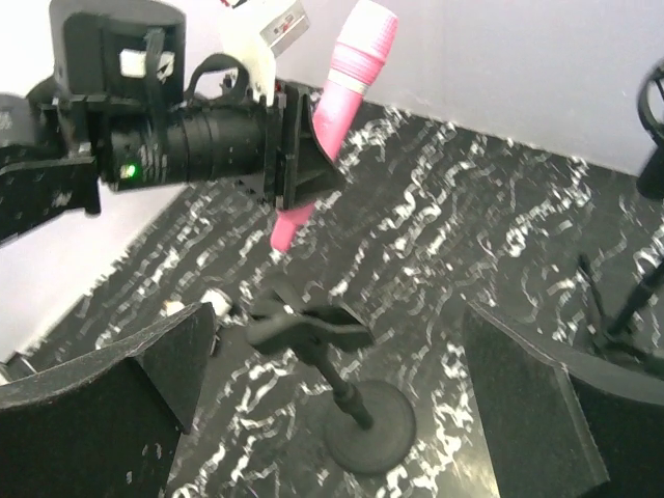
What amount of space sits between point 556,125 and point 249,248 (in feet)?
1.65

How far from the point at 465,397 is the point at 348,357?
153 mm

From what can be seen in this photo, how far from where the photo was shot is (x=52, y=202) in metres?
0.27

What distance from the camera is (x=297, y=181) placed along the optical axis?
37.7 cm

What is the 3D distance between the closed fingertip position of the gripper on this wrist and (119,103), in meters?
0.21

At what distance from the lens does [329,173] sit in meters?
0.41

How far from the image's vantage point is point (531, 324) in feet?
1.81

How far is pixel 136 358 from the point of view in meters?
0.10

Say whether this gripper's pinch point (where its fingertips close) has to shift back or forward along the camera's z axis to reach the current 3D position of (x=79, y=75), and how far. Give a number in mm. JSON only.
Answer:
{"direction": "forward", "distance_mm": 107}

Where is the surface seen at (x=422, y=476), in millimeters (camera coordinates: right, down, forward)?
(100, 251, 488)

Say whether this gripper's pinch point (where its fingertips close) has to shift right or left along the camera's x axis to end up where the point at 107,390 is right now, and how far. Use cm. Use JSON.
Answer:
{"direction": "left", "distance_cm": 4.3}

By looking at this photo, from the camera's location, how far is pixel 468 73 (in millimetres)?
680

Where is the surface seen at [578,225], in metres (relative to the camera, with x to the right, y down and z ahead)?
(0.340, -0.032, 0.610)

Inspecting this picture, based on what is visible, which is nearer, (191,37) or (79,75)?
(79,75)

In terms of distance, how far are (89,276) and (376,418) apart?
1.793 ft

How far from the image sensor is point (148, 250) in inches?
30.44

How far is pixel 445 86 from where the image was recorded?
724 millimetres

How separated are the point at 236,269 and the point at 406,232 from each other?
10.60 inches

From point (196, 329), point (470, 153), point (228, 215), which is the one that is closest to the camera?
point (196, 329)

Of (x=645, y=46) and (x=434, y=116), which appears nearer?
(x=645, y=46)

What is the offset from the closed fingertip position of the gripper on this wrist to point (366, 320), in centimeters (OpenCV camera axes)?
(4.6, 7.6, 45.9)

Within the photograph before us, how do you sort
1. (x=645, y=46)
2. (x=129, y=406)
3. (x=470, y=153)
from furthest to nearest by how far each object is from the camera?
1. (x=470, y=153)
2. (x=645, y=46)
3. (x=129, y=406)

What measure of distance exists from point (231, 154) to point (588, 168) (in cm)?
56.0

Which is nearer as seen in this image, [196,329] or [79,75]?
[196,329]

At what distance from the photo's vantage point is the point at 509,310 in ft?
1.86

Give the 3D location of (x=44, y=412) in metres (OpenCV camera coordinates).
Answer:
(-0.043, 0.024, 0.066)

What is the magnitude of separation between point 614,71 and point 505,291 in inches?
12.03
